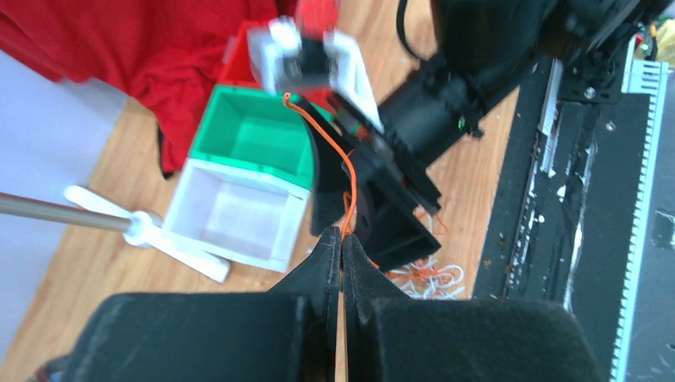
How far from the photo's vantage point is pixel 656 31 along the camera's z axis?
46.0 centimetres

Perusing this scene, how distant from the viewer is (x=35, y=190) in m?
0.58

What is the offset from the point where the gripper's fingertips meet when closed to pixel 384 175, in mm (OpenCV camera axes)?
(22, -28, 31)

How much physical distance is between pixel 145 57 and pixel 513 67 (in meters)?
0.61

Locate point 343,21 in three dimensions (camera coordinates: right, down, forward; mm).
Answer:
(0, -301, 596)

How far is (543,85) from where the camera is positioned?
19.25 inches

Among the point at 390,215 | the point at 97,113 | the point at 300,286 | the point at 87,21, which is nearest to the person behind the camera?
the point at 300,286

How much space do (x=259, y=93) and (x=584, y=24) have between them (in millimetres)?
405

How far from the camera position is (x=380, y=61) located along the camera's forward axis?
555 millimetres

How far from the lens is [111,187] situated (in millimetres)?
631

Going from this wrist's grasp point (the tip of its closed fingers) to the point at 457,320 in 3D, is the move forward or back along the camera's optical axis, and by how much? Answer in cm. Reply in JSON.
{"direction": "back", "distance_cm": 11.6}

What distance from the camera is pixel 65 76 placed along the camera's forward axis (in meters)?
0.54

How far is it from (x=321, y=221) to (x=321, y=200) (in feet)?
0.07

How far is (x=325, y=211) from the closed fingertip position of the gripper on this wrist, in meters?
0.14

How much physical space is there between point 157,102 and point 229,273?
0.33 meters

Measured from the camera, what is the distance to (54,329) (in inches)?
22.76

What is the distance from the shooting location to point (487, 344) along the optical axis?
32 mm

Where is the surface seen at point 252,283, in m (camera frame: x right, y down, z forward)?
(-0.135, 0.132, 0.509)

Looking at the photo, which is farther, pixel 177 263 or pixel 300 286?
pixel 177 263

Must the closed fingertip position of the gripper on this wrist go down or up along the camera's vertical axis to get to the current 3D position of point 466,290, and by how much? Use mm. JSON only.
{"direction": "down", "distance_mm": 102}

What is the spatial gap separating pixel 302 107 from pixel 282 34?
74 millimetres

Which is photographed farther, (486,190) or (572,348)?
(486,190)

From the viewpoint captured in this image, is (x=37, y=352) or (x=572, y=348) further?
(x=37, y=352)

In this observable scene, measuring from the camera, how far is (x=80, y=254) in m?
0.61

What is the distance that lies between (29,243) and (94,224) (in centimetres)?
22.1

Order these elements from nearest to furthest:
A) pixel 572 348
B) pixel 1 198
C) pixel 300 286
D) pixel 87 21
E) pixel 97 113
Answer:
pixel 572 348 → pixel 300 286 → pixel 1 198 → pixel 87 21 → pixel 97 113

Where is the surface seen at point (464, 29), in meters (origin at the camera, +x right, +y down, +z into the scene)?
(0.059, -0.080, 0.165)
